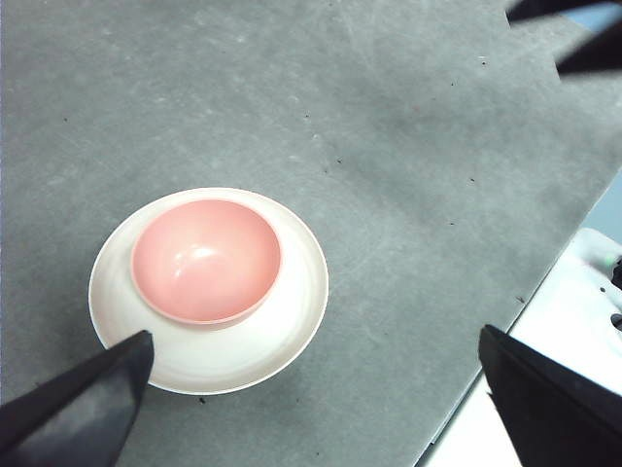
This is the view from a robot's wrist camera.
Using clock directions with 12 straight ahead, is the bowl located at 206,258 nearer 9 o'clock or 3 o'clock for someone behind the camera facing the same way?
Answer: 9 o'clock
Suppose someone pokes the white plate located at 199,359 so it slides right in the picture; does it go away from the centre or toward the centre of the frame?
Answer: toward the centre
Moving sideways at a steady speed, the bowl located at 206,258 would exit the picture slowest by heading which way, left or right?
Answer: right
